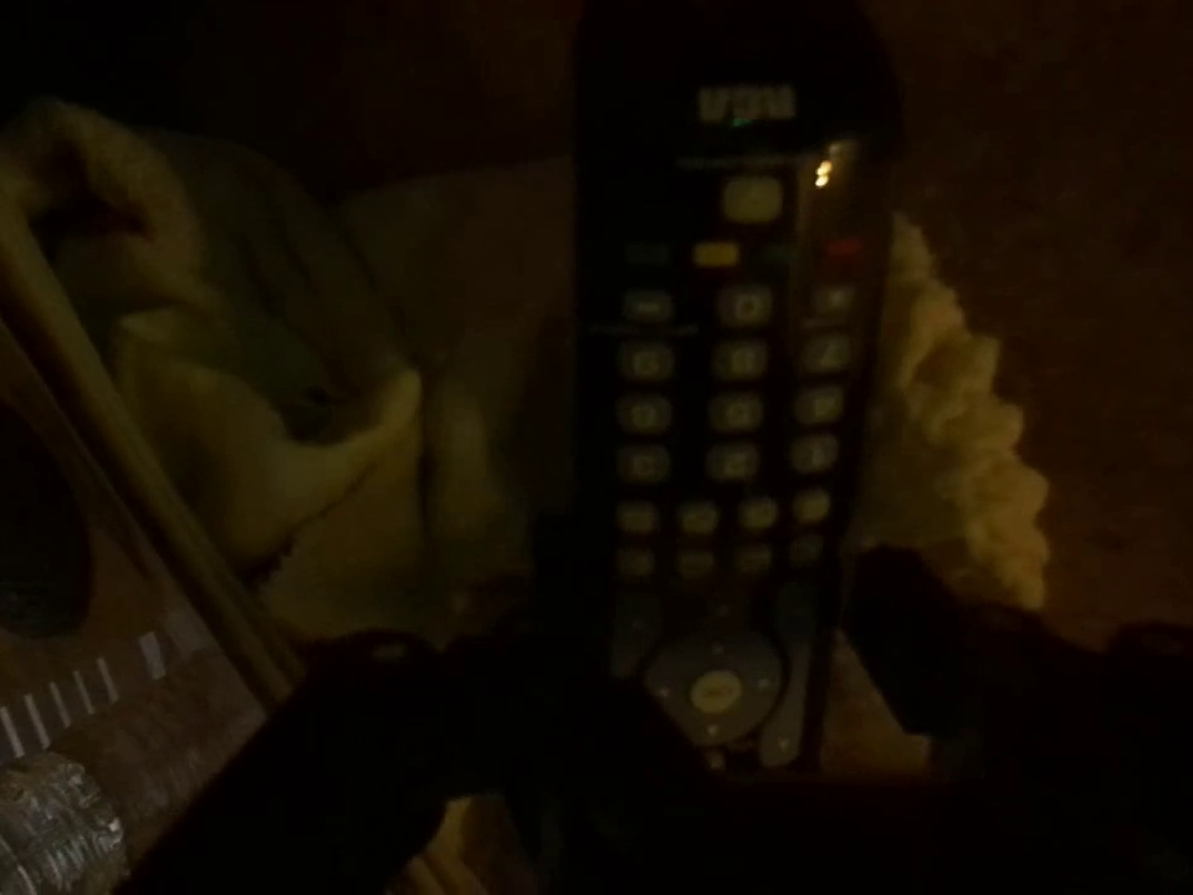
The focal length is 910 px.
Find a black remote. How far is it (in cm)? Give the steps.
Location: (736, 384)
Edges: (577, 375), (869, 390)
Apparent size = √((869 − 577)² + (390 − 375)²) = 292 px
True size ≈ 4.4 cm
Distance = focal length × true size ÷ apparent size = 910 × 4.4 ÷ 292 = 13.7 cm
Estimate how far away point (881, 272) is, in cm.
13.1
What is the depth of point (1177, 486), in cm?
15.0
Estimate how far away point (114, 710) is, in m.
0.339
